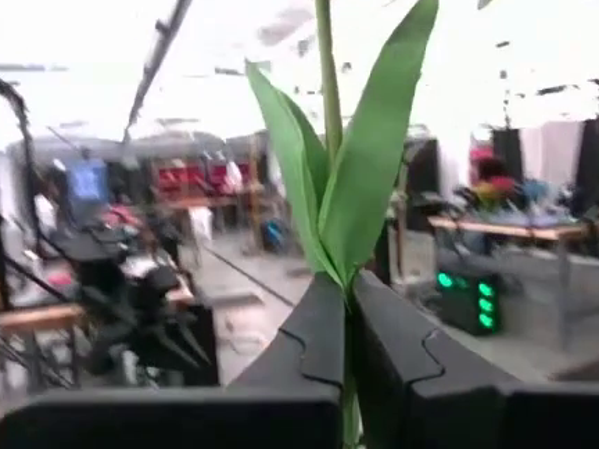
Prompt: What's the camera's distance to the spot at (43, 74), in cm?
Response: It's 415.0 centimetres away.

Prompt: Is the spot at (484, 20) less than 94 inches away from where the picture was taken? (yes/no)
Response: No

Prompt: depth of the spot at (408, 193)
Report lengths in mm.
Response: I'd estimate 4354 millimetres.

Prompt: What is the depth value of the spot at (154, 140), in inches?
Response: Looks like 197.9 inches.

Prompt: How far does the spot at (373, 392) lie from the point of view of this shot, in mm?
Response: 76 millimetres, roughly.

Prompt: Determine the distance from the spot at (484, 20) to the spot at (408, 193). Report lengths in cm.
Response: The distance is about 169.8 centimetres.

